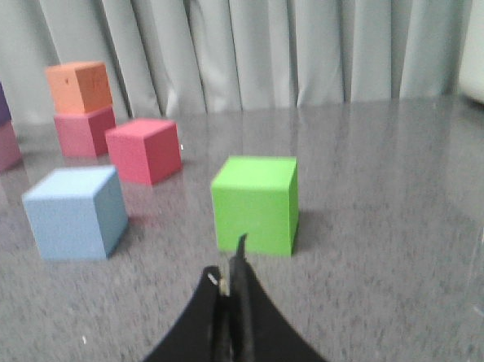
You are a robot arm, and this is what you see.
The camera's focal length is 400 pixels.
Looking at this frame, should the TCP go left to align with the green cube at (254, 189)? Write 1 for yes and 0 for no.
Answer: 0
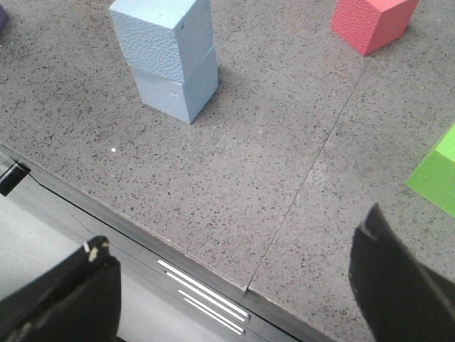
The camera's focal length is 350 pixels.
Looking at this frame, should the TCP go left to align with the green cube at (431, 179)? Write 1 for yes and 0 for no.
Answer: 0
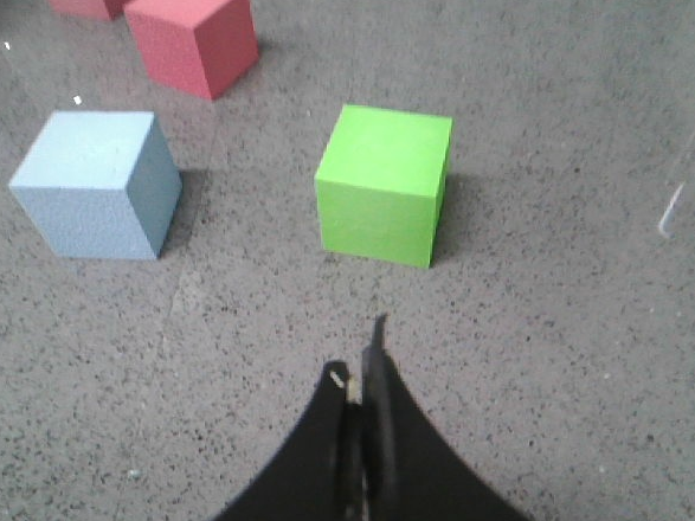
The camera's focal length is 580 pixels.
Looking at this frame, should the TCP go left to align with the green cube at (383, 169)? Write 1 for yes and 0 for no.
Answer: 0
